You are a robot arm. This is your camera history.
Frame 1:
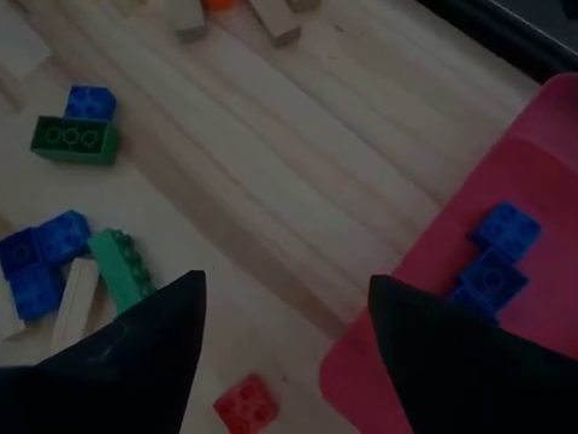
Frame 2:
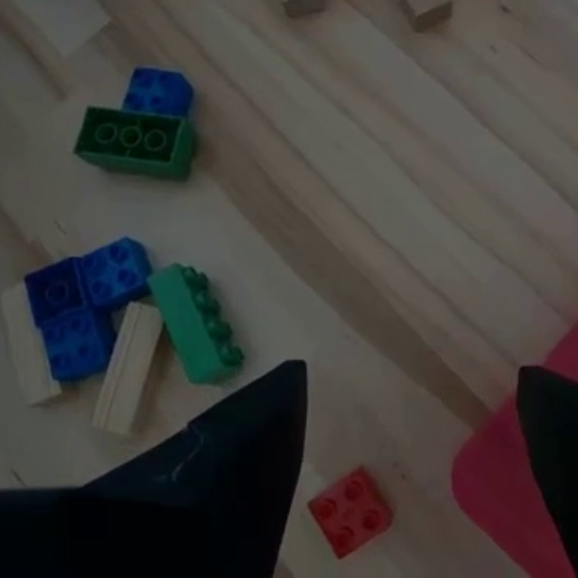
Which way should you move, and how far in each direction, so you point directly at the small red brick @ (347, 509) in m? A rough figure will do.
0.02 left / 0.14 down
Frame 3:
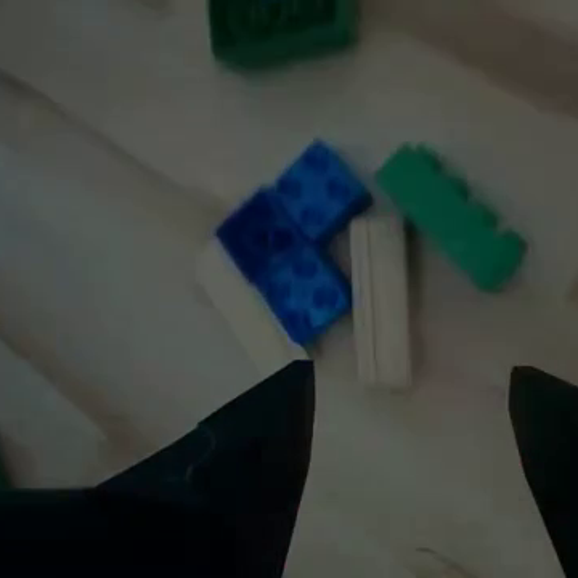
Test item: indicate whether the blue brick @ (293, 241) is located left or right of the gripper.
left
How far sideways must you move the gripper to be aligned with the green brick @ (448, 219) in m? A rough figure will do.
0.02 right
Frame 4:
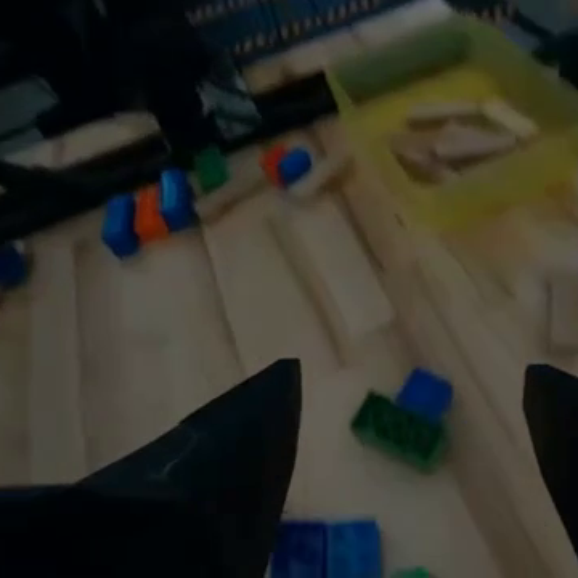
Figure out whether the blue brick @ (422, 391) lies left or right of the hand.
right
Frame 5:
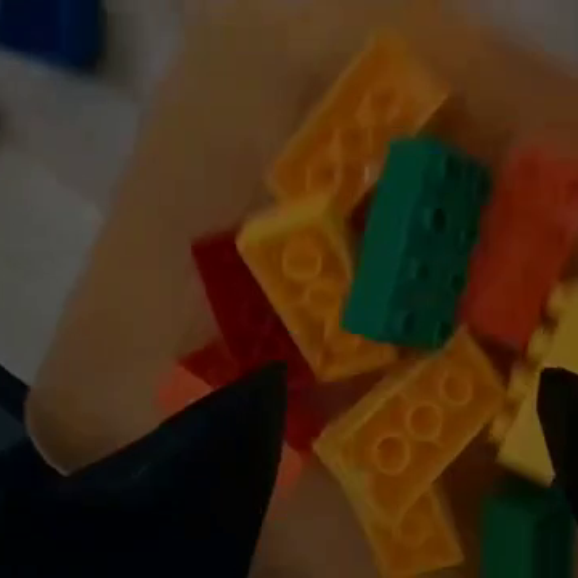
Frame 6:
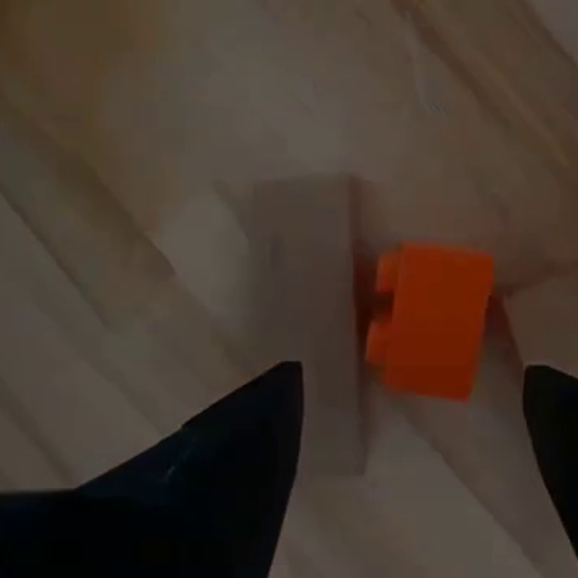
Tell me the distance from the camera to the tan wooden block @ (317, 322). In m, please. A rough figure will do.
0.13
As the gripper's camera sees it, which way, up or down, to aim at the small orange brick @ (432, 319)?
up
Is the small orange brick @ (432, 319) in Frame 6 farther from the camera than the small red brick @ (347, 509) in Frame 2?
no
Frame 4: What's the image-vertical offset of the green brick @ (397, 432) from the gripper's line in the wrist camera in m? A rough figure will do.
0.16 down
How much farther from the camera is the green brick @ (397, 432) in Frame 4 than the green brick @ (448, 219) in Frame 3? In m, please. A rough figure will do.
0.17
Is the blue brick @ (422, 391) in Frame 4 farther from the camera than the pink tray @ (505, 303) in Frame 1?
yes
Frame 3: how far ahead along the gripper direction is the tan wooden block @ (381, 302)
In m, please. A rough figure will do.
0.12
